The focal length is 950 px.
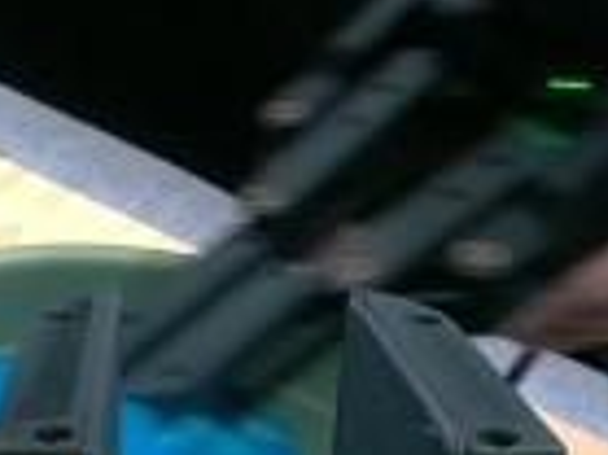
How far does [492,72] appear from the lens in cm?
20.6

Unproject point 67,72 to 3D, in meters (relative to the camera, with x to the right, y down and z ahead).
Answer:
(-0.380, -0.248, 1.519)

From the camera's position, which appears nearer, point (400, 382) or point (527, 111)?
point (400, 382)

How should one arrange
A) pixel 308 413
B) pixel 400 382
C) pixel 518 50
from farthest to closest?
pixel 308 413, pixel 518 50, pixel 400 382

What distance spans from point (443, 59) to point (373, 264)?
0.055 metres

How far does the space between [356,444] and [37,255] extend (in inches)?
6.98

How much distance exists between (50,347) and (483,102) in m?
0.141

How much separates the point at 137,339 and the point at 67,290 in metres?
0.091

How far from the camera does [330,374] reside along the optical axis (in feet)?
0.916

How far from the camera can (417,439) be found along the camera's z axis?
8.0 centimetres

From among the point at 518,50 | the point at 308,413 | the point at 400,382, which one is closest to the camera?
the point at 400,382

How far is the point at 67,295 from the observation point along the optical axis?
0.264m

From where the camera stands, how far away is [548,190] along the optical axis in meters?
0.180

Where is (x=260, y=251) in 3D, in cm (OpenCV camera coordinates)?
(-0.9, 0.5, 19.6)

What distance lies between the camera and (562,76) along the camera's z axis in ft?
0.639

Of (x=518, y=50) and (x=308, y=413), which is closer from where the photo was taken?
(x=518, y=50)

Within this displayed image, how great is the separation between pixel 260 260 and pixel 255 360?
0.076ft

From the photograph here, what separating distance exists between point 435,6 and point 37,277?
124 millimetres

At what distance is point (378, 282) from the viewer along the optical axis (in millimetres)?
175

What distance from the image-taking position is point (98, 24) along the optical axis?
1457 millimetres

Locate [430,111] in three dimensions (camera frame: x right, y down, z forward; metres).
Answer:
(0.026, -0.024, 0.212)

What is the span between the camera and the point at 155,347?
18.0 cm
